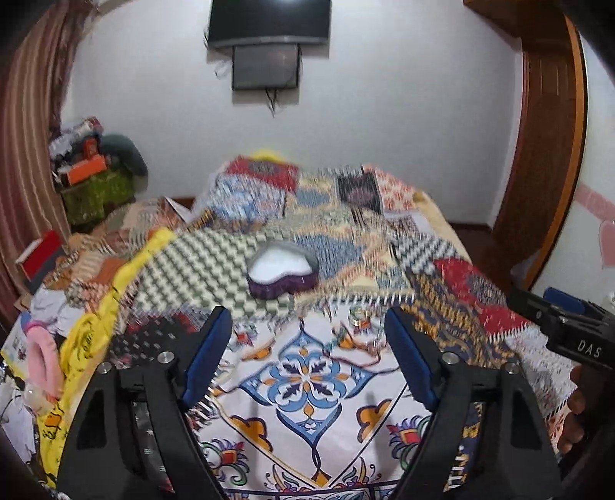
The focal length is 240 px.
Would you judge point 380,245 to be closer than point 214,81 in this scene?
Yes

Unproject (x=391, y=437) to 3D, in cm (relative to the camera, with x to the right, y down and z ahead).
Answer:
(5.9, 13.4, 12.0)

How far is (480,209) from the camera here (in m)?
1.755

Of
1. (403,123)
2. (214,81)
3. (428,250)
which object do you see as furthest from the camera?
(403,123)

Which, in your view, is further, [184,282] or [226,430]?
[184,282]

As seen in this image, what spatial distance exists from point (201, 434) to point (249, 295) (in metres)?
0.201

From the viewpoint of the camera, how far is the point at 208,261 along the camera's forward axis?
0.346 m

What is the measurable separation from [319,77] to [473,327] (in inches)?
58.42

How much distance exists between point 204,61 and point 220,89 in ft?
0.797

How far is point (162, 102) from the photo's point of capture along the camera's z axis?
1124mm

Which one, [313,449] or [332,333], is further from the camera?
[332,333]

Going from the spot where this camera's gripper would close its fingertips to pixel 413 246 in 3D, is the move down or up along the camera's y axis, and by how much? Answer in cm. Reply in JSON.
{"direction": "up", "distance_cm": 3.8}

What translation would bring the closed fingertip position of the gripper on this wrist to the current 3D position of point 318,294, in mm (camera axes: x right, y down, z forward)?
(14, 25, 173)

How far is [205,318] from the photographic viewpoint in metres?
0.254

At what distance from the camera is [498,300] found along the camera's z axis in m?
0.315

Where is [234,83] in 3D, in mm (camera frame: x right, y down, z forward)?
(-433, -964, 1091)

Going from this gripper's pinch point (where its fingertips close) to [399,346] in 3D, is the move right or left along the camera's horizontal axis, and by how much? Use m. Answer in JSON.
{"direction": "right", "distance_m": 0.039}

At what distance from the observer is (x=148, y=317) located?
0.257 metres

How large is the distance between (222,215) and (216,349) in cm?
50.0

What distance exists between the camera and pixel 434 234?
1.965 ft

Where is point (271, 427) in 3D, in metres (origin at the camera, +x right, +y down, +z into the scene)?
(-0.028, 0.135, 0.139)

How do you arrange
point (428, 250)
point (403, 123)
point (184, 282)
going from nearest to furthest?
point (184, 282) → point (428, 250) → point (403, 123)

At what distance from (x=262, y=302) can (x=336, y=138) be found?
1367mm

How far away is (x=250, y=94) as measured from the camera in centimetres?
119.7

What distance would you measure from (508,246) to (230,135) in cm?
231.2

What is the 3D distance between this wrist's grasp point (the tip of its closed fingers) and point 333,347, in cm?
10.5

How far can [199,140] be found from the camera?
1.322 metres
